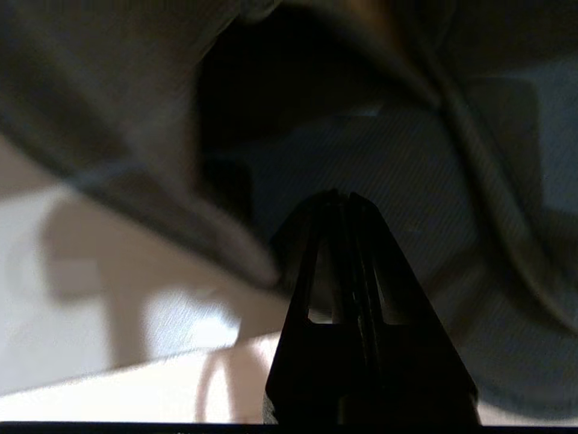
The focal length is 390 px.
Measured from the camera, the slippers at (505, 198) is 15.7cm away.
Measured from the camera, the spot at (535, 232) is 15.5cm away.
Measured from the camera, the spot at (364, 179) is 15.5cm away.
